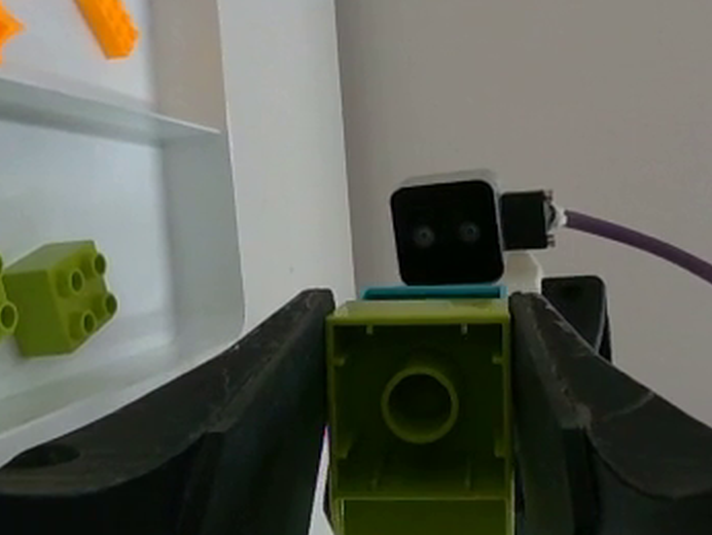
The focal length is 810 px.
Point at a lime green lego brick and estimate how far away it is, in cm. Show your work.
Pixel: (58, 280)
Endpoints: (51, 243), (72, 350)
Size in pixels = √((72 − 51)² + (350 − 243)²) = 109 px
Physical size ≈ 4.0 cm
Depth = focal length × physical size / size in pixels = 810 × 4.0 / 109 = 29.7 cm
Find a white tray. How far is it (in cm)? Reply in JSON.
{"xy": [103, 151], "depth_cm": 34.1}
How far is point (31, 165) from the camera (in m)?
0.291
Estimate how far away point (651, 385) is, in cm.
75.8
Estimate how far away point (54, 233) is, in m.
0.302
